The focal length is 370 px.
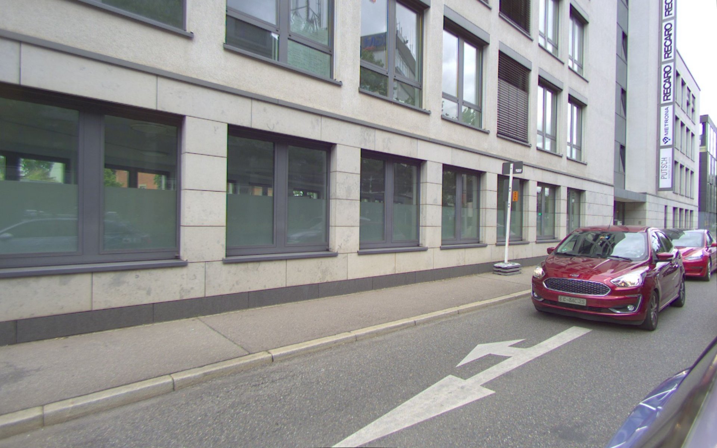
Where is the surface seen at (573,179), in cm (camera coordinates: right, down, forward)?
(861, -154, 1453)

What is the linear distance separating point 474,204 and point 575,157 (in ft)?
22.6

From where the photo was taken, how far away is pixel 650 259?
5588 millimetres

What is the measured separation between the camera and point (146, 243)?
511 centimetres

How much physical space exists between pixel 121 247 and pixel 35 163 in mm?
1319

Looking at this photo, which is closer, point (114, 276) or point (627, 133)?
point (114, 276)

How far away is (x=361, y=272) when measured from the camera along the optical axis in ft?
24.2

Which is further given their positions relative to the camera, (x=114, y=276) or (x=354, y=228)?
(x=354, y=228)

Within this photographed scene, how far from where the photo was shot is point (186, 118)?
5.22 metres

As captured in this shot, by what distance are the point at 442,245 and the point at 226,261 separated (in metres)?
5.37

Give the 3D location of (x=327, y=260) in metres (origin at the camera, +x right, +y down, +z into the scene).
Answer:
(-0.48, 0.72, 6.84)

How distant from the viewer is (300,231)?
21.9 feet

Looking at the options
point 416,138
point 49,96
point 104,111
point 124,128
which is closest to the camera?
point 49,96

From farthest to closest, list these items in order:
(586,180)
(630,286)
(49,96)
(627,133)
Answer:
1. (627,133)
2. (586,180)
3. (630,286)
4. (49,96)

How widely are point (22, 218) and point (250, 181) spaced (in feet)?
9.32

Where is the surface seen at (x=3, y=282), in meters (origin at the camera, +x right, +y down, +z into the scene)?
(-3.79, 0.65, 4.00)

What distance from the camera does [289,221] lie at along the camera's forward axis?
6557mm

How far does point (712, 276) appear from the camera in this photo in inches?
404

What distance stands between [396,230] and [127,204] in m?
5.26

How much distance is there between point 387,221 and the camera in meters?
8.12

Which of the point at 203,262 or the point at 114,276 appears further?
the point at 203,262

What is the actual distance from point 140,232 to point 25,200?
123cm

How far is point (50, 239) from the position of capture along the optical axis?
4433 mm
